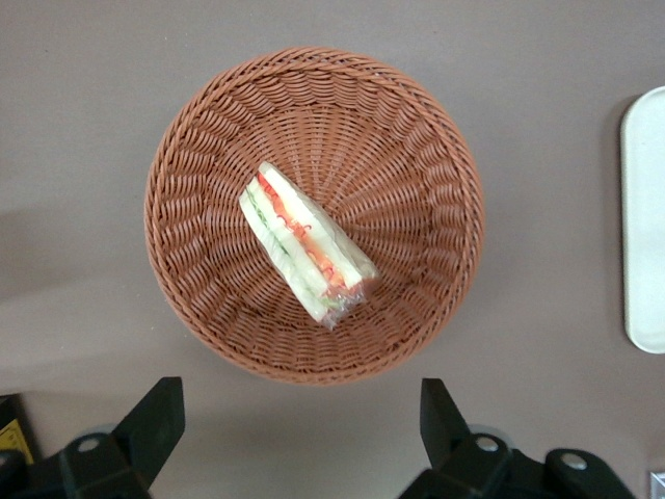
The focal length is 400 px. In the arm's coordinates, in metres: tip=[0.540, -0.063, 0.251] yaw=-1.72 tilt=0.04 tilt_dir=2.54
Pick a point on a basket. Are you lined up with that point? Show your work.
Basket: pixel (197, 157)
Going straight down, the gripper lands at: (320, 294)
Gap right in the image ≈ -0.112 m
Gap up in the image ≈ 0.096 m
Image right, in the arm's axes = (cos(yaw), sin(yaw)) = (cos(-1.72), sin(-1.72)) = (-0.149, -0.989)
Image up, in the arm's axes = (-sin(yaw), cos(yaw)) = (0.989, -0.149)
Move = gap right * image right + gap up * image up = -0.112 * (-0.149, -0.989) + 0.096 * (0.989, -0.149) = (0.112, 0.096) m
Goal = tip + move = (0.540, -0.063) + (0.112, 0.096) = (0.652, 0.033) m
Distance to move = sqrt(0.112^2 + 0.096^2) = 0.148 m
Lined up (within 0.02 m)? 0.148 >= 0.02, so no
